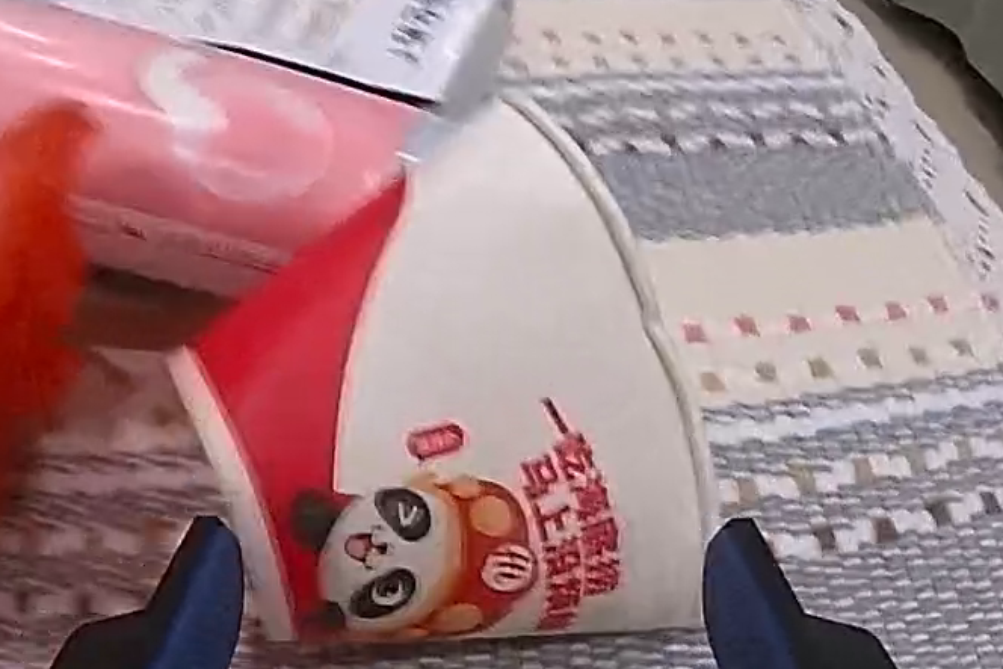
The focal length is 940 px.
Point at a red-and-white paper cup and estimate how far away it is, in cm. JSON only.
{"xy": [484, 393], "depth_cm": 13.7}
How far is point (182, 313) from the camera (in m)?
0.209
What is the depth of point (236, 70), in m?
0.165
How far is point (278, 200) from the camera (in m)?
0.158
